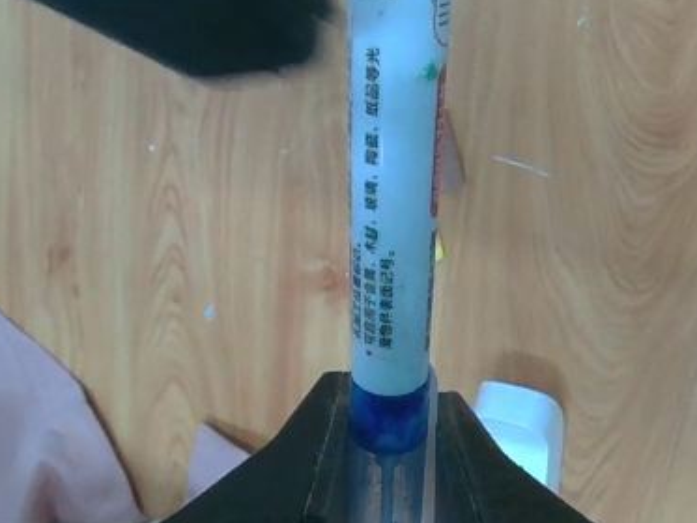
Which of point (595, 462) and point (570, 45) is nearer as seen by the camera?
point (570, 45)

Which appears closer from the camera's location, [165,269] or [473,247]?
[473,247]

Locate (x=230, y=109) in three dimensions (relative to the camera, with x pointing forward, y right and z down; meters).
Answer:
(0.362, -0.051, -0.067)

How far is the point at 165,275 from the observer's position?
0.41 meters

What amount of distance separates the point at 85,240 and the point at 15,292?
7.3 centimetres

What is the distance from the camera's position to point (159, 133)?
1.272 feet

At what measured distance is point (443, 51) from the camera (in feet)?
0.30

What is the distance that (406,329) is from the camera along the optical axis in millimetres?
107

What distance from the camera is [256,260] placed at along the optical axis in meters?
0.37

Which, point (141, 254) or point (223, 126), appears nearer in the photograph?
point (223, 126)

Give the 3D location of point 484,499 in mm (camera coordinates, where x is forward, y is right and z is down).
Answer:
(88, 15, 27)

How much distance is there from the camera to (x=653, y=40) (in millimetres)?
261

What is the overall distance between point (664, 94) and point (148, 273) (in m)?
0.26

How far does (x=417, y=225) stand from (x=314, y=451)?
32mm

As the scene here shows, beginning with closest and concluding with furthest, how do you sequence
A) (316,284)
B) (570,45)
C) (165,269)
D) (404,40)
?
(404,40)
(570,45)
(316,284)
(165,269)

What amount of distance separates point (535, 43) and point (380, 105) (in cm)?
20.9

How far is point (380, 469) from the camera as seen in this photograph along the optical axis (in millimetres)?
117

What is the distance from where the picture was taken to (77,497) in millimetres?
444

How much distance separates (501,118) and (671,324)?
96mm

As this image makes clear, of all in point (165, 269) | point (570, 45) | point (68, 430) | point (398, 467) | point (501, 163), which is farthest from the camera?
point (68, 430)

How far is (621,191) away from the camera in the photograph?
0.28 m

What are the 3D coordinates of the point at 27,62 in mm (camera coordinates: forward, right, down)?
(427, -164, -102)

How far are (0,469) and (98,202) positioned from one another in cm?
19.0
